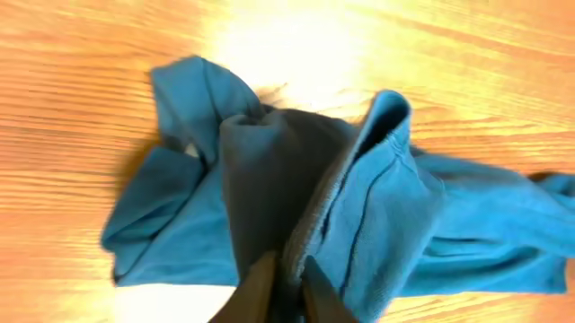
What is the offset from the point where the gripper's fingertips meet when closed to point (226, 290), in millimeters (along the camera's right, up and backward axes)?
(-73, -120, -254)

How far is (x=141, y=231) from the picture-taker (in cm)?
26.3

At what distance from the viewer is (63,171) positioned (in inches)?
10.84

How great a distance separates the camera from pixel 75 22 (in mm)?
253

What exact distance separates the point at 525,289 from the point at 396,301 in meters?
0.230

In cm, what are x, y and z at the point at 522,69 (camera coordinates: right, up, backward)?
(32.0, 12.7, -39.4)

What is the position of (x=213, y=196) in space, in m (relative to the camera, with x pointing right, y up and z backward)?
(-0.072, -0.034, -0.282)

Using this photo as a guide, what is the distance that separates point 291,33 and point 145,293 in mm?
326

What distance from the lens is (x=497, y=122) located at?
403mm

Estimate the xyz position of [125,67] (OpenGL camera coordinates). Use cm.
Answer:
(-15.2, 8.8, -27.1)

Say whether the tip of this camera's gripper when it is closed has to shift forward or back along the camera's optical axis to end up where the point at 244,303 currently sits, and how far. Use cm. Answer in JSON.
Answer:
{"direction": "back", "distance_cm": 3.5}

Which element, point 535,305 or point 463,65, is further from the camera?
point 535,305

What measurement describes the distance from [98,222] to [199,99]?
165 millimetres

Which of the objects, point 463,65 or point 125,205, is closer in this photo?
point 125,205

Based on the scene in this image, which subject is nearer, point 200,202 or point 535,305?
point 200,202

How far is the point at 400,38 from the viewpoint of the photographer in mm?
337

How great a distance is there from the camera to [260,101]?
0.302 m

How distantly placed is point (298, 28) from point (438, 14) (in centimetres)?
17.6

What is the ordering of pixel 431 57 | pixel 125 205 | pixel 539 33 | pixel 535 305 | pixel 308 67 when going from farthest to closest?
pixel 535 305, pixel 539 33, pixel 431 57, pixel 308 67, pixel 125 205

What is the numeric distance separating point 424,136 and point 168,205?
31.4cm

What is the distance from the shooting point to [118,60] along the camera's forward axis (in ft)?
0.879

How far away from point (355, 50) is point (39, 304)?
1.404ft

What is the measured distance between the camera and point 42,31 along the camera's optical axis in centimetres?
24.8

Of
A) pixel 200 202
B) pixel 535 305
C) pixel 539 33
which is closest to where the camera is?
pixel 200 202

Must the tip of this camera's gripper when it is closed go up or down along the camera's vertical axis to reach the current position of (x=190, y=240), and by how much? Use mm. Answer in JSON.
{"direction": "down", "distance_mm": 42}

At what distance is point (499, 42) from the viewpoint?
1.230ft

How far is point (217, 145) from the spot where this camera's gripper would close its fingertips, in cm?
20.3
